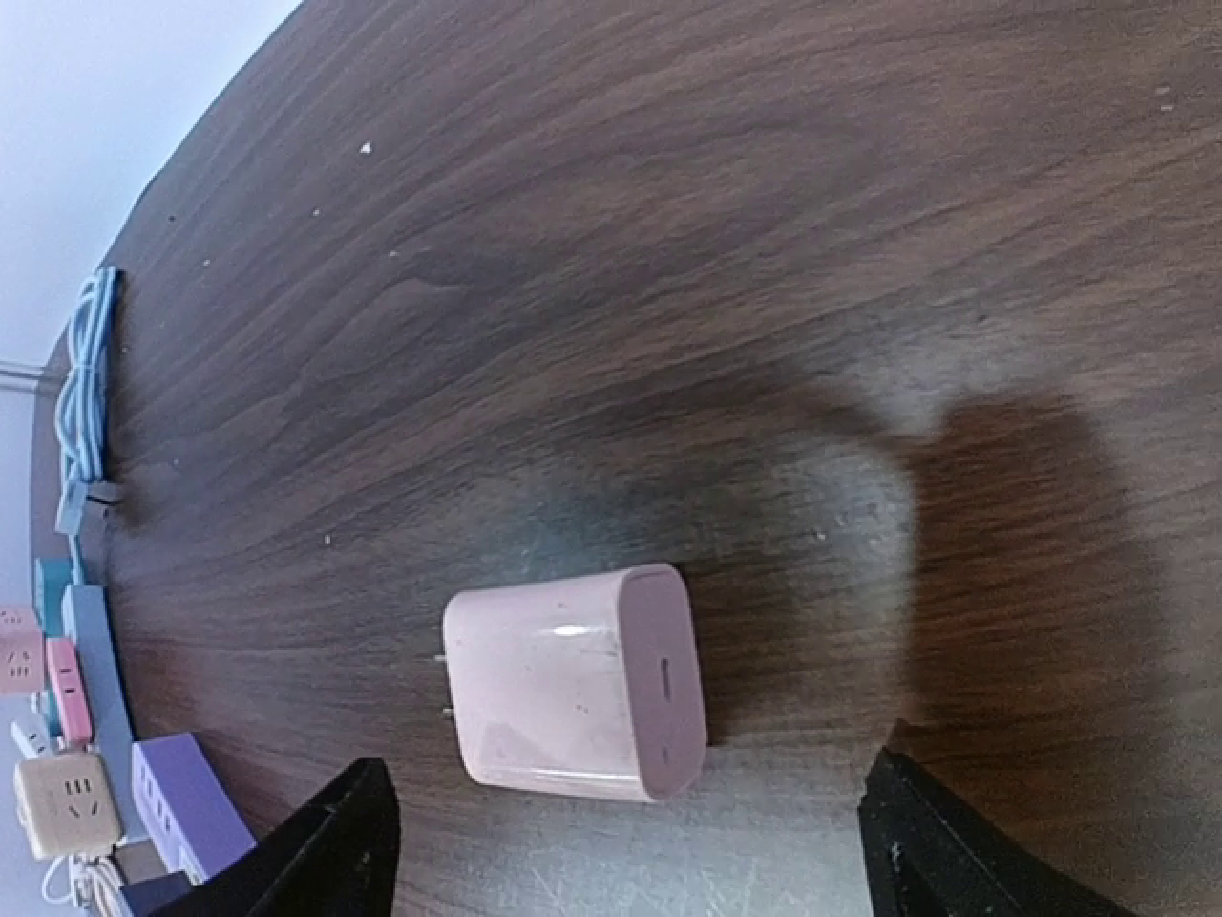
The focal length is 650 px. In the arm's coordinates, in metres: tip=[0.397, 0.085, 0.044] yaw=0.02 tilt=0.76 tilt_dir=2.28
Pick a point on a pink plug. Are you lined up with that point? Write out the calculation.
Pink plug: at (575, 681)
Going straight down, the gripper lands at: (659, 783)
Gap right in the picture ≈ -0.014 m
Gap up in the picture ≈ 0.018 m
Picture right, in the arm's axes = (cos(yaw), sin(yaw)) = (cos(0.02), sin(0.02)) = (1.000, 0.020)
Picture up, in the arm's axes = (-sin(yaw), cos(yaw)) = (-0.020, 1.000)
Move = gap right × picture right + gap up × picture up = -0.014 × (1.000, 0.020) + 0.018 × (-0.020, 1.000) = (-0.014, 0.018) m
Target = tip + move = (0.397, 0.085) + (-0.014, 0.018) = (0.383, 0.103) m
Length of the move = √((-0.014)² + 0.018²) = 0.023 m
Lined up (within 0.02 m)? 0.023 ≥ 0.02, so no
